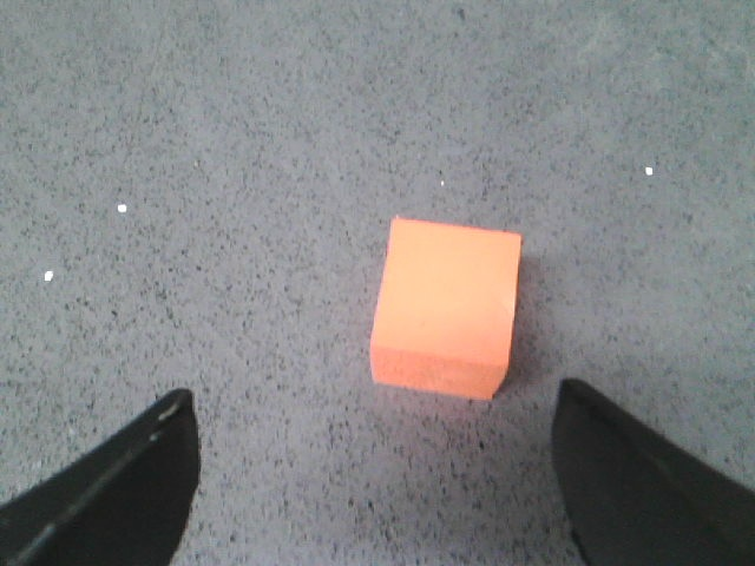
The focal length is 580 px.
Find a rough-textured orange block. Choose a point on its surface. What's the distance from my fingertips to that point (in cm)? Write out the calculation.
Where the fingertips would meet: pixel (388, 428), depth ~ 11.7 cm
Rough-textured orange block: pixel (444, 313), depth ~ 24.8 cm
Forward = object depth - fingertip depth = 24.8 - 11.7 = 13.1 cm
Right of the fingertips ~ 2.7 cm
Down from the fingertips ~ -1.3 cm
Straight-line distance = sqrt(forward**2 + right**2 + down**2) = sqrt(13.1**2 + 2.7**2 + (-1.3)**2) = 13.4 cm
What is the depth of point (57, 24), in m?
0.42
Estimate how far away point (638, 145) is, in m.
0.36
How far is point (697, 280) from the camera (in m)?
0.32
